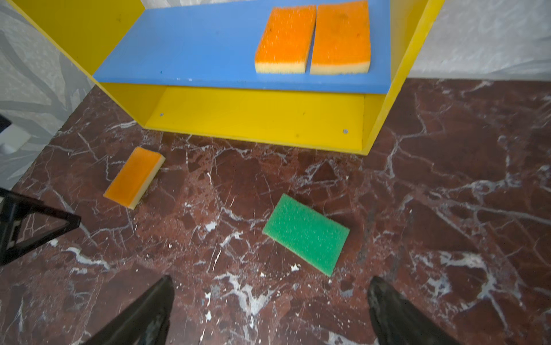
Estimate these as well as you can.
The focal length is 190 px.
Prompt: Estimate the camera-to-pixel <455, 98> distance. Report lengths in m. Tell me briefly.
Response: Looks like 0.368 m.

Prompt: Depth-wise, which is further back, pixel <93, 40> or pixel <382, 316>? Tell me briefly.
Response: Pixel <93, 40>, it's more distant.

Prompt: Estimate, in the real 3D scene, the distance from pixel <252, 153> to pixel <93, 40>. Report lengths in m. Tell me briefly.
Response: Estimated: 0.342 m.

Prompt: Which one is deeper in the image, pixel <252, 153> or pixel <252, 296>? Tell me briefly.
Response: Pixel <252, 153> is the more distant one.

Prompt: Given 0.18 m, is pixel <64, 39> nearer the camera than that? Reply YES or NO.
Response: NO

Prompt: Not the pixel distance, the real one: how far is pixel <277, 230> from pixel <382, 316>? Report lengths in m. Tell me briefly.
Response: Roughly 0.222 m.

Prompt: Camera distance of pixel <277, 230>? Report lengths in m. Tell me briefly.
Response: About 0.301 m from the camera.

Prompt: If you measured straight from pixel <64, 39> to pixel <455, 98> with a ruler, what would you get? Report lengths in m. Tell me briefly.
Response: roughly 0.693 m

